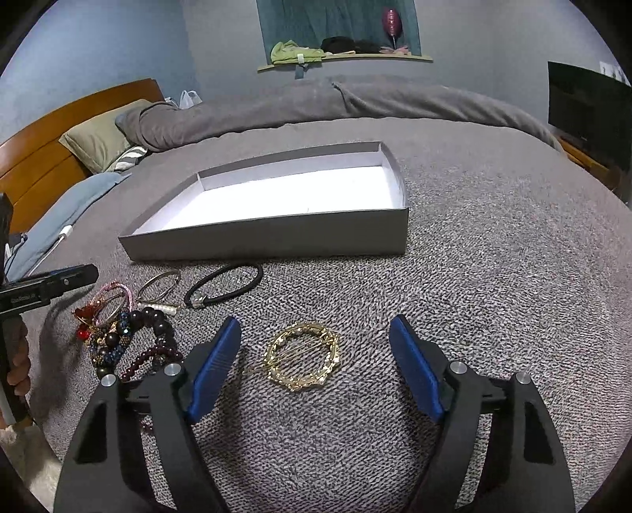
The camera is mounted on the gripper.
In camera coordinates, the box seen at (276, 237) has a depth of 0.173 m.
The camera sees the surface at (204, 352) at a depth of 0.080 m.
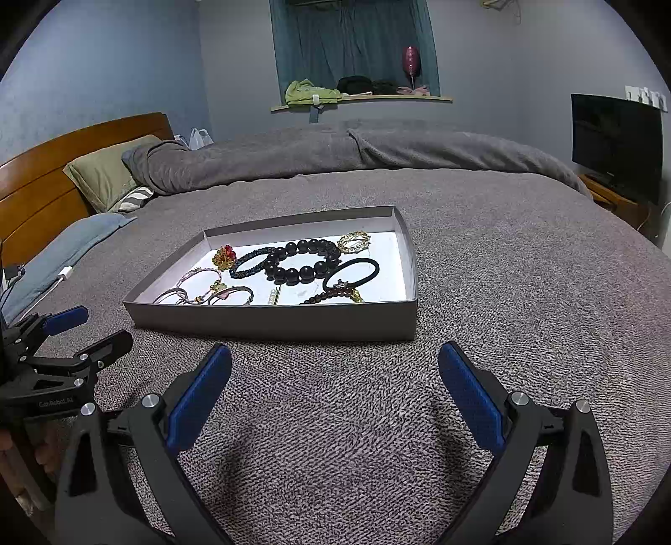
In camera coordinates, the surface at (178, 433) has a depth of 0.056 m.
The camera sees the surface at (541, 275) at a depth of 0.204 m.
